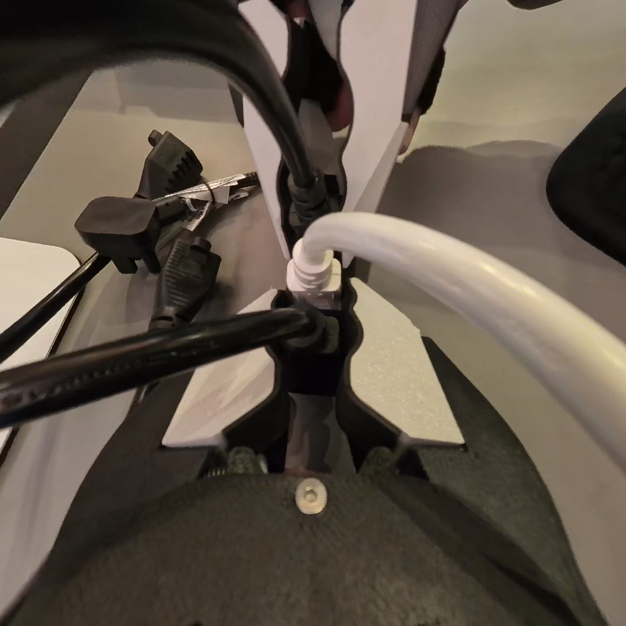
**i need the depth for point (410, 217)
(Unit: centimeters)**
18.7cm.

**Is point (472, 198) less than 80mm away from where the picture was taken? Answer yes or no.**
No.

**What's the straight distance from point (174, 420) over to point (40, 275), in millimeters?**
186mm.

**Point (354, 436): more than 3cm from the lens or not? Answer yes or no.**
Yes.

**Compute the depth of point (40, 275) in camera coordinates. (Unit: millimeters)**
172mm.

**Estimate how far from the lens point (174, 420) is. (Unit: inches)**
2.6in.

